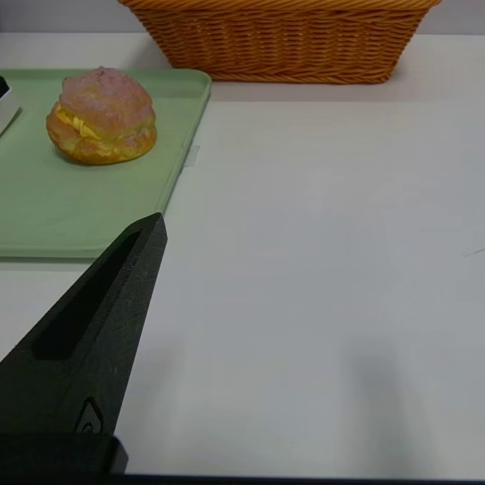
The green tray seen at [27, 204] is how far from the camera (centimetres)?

Roughly 30.0 centimetres.

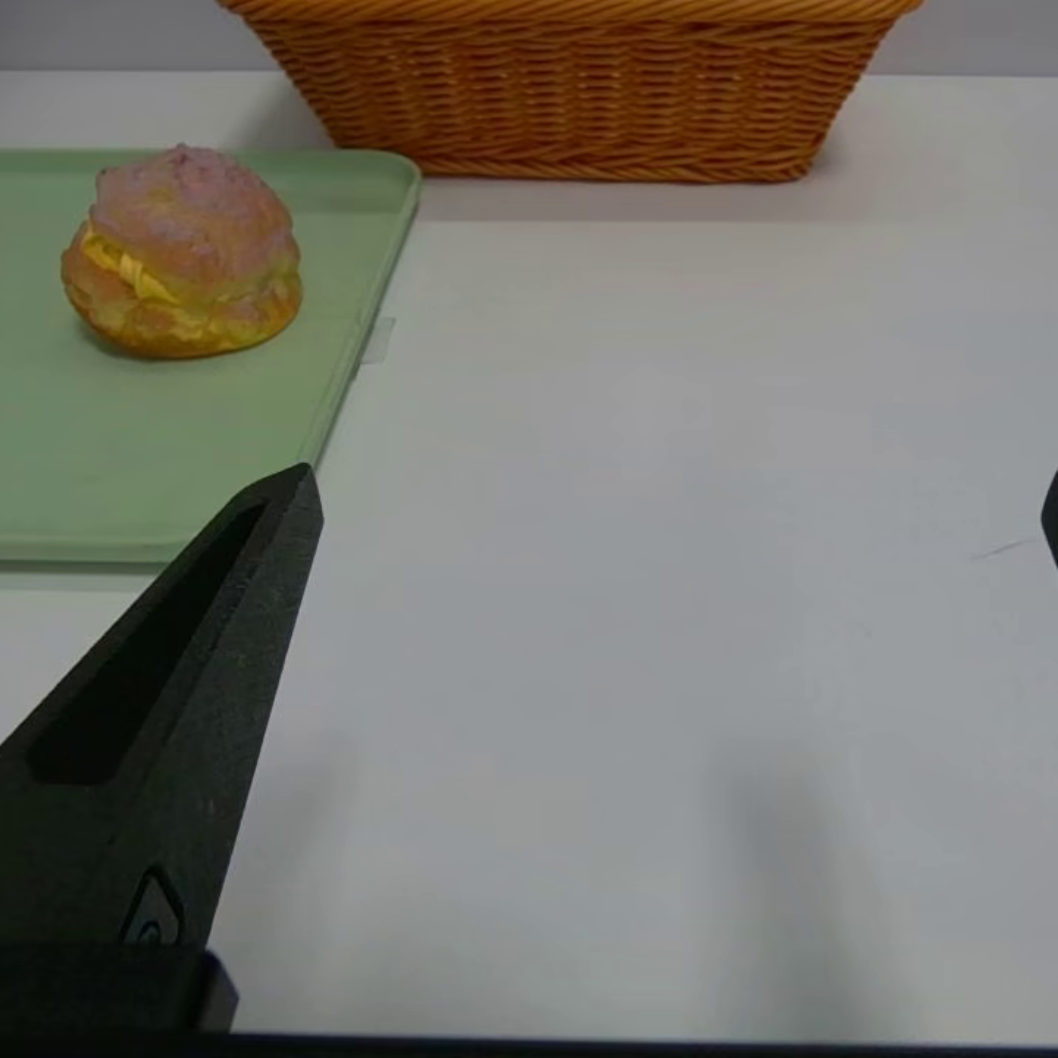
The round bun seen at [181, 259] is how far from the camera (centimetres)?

Roughly 31.3 centimetres.

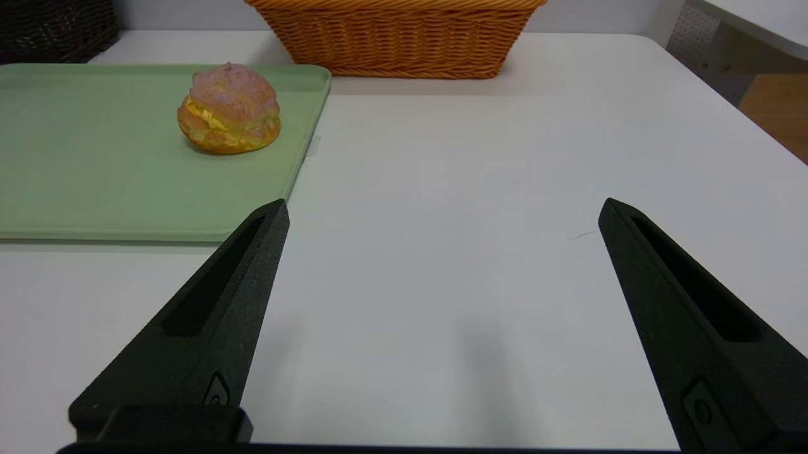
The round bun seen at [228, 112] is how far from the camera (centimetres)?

Roughly 31.4 centimetres.

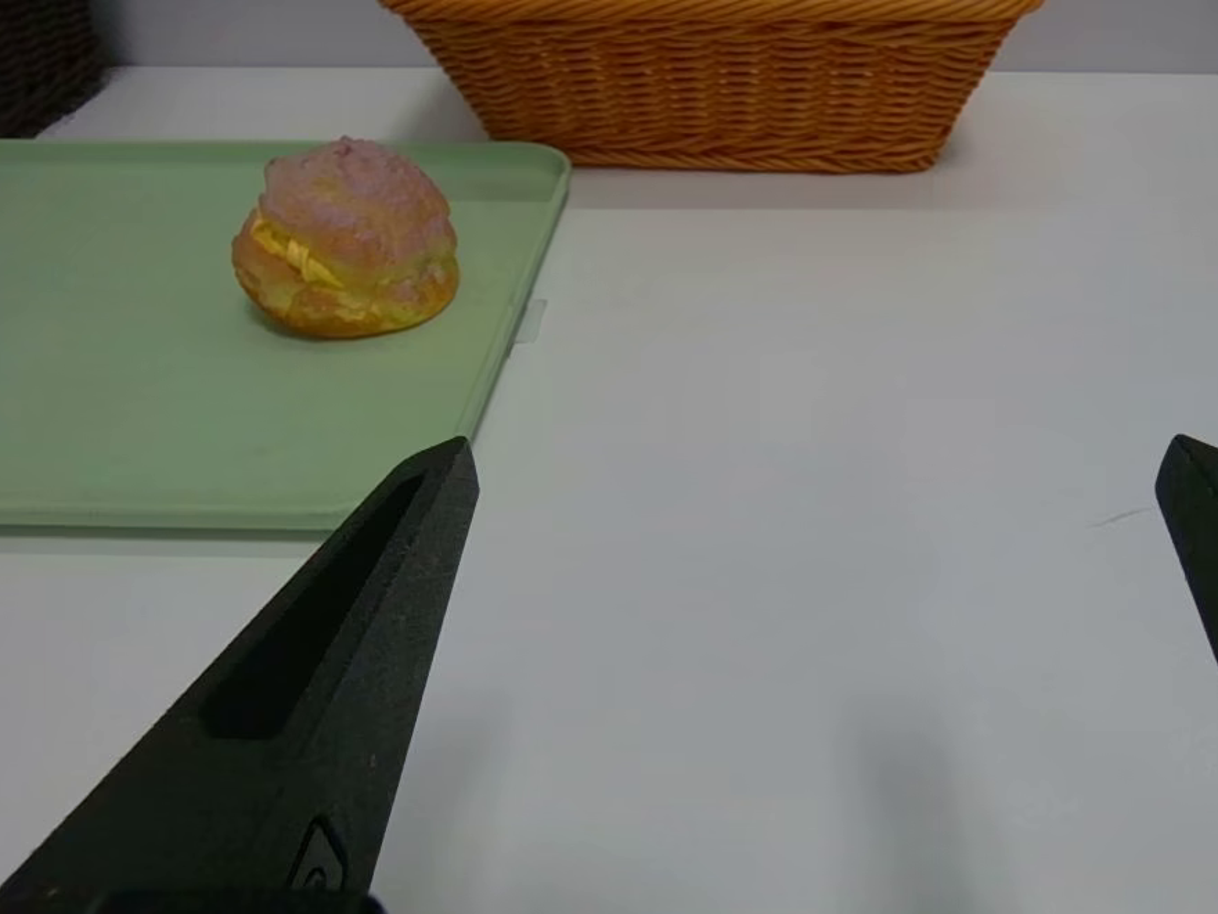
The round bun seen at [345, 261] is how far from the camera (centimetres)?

Roughly 31.5 centimetres.

